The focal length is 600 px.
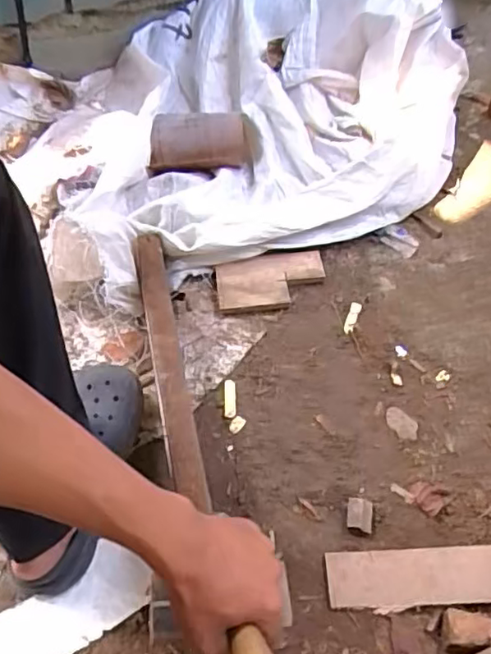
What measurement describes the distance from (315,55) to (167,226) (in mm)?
519

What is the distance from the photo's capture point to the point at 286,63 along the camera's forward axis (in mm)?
1187

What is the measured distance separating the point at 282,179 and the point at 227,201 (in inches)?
4.58

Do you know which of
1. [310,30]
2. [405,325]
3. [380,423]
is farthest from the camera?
[310,30]

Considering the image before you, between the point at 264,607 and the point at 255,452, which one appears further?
the point at 255,452

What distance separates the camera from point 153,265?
894mm

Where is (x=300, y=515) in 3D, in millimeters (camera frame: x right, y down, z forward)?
(69, 234, 765)

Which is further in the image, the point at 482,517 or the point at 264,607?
the point at 482,517

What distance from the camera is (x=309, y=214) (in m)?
0.997

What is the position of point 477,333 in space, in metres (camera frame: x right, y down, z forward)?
(0.358, 0.010, 0.911)

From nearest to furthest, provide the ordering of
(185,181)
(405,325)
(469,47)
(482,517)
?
(482,517) → (405,325) → (185,181) → (469,47)

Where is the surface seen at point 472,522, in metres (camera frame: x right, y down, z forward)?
(0.282, 0.241, 0.752)

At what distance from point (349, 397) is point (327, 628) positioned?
295 mm

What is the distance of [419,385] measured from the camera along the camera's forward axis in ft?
2.833

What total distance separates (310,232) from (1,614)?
26.64 inches

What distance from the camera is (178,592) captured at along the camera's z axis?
437 millimetres

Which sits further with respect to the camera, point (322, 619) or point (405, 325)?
point (405, 325)

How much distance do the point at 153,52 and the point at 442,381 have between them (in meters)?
0.927

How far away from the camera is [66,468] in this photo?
387 millimetres

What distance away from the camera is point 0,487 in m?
0.378

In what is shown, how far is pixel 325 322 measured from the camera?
3.064 feet

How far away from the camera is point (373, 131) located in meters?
1.153

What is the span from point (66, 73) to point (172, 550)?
45.72 inches
